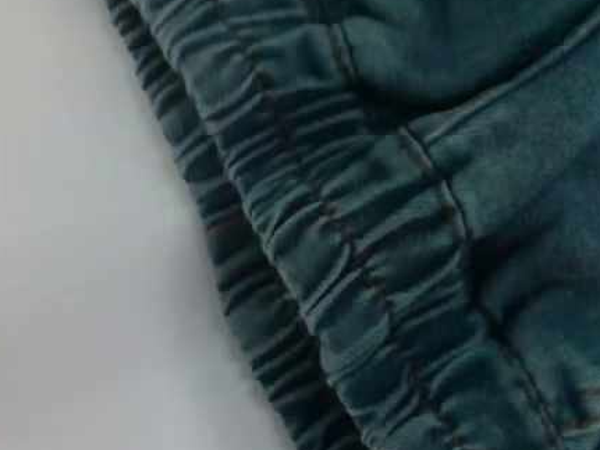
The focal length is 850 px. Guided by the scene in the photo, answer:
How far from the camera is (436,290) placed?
0.21 m

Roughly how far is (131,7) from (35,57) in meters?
0.03

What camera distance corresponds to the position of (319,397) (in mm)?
219

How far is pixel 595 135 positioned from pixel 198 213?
0.11 metres

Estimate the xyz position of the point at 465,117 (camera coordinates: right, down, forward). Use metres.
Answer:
(0.043, -0.028, 0.222)

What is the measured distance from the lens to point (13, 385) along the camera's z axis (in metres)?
0.23

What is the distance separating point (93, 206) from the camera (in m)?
0.23

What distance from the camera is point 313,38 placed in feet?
0.74

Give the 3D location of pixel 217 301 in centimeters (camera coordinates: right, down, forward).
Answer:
(-2.2, 2.1, 22.9)

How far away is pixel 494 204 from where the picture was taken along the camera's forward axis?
0.713 feet

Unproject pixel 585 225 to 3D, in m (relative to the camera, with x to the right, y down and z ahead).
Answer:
(0.073, 0.000, 0.219)

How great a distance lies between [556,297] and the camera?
218 mm

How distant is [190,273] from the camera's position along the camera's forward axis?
230 millimetres

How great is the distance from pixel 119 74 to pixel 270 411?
10.3 centimetres

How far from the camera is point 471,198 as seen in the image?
8.50 inches

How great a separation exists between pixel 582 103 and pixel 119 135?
0.12 metres

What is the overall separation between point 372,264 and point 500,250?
0.115 feet

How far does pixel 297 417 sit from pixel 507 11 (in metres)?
0.12
